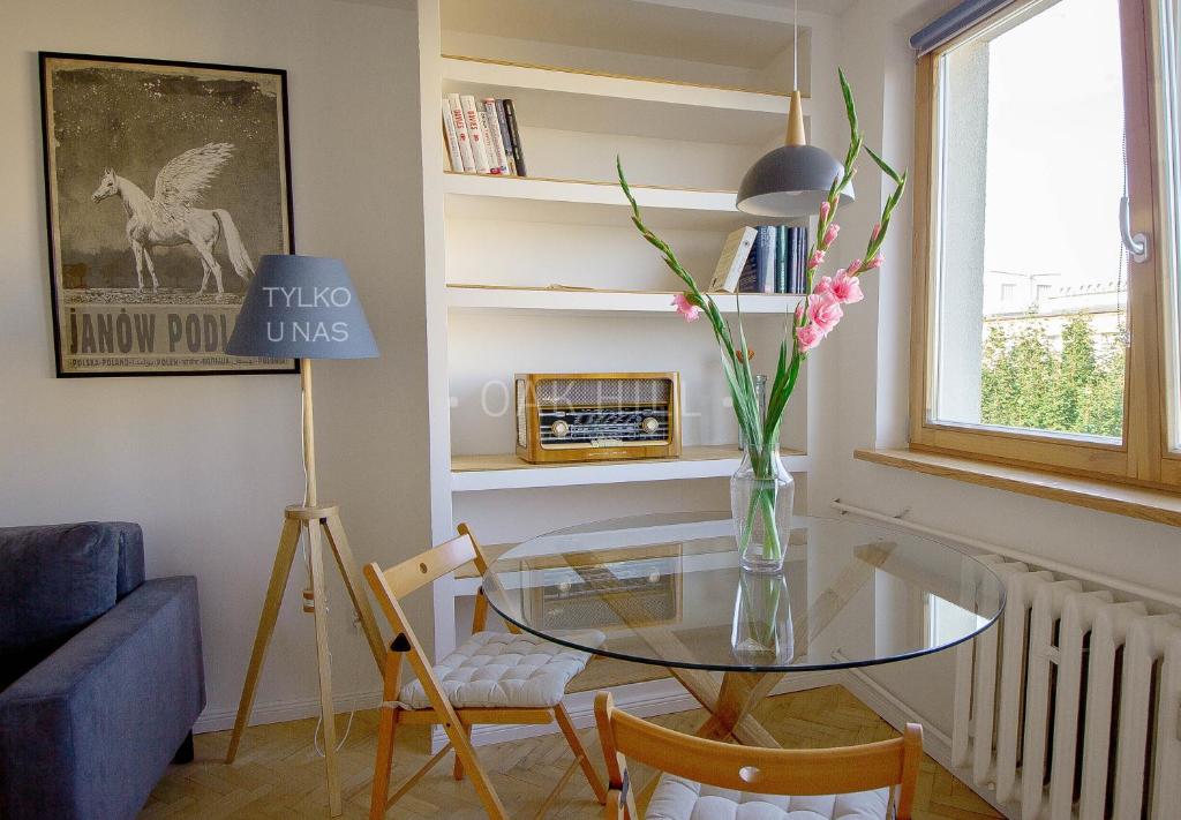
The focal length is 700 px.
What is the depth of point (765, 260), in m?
2.586
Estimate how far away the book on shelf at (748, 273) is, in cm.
260.5
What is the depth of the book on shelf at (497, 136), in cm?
234.8
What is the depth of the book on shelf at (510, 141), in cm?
236.9
